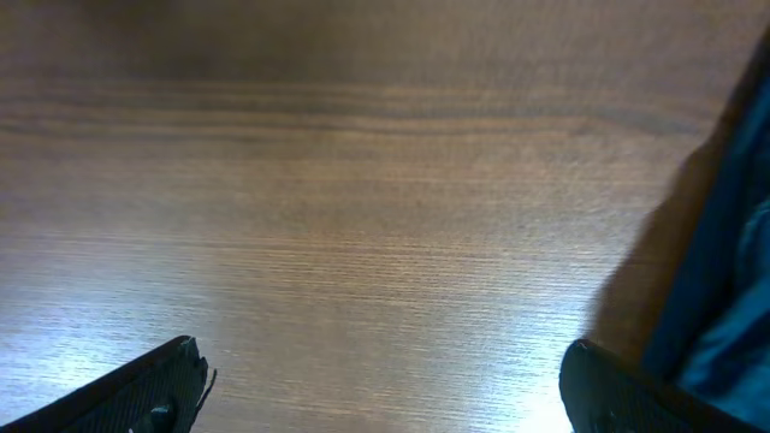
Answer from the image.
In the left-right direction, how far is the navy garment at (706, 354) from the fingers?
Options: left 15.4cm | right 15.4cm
right 15.4cm
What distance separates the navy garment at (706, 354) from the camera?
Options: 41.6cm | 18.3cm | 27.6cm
18.3cm
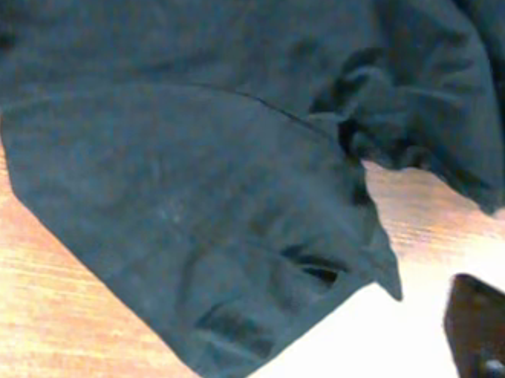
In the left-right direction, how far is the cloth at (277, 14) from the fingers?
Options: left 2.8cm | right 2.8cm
right 2.8cm
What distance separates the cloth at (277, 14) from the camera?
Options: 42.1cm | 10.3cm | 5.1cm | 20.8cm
20.8cm
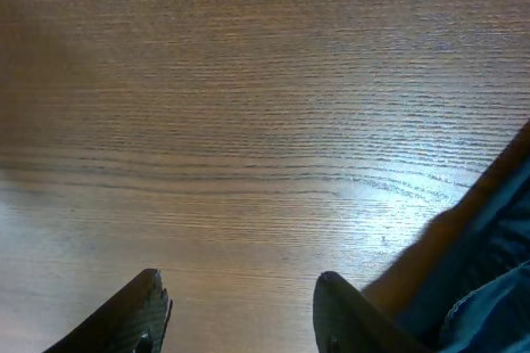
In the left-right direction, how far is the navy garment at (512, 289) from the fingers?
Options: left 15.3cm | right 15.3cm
right 15.3cm
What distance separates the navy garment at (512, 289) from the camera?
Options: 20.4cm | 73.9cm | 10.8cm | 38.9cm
20.4cm
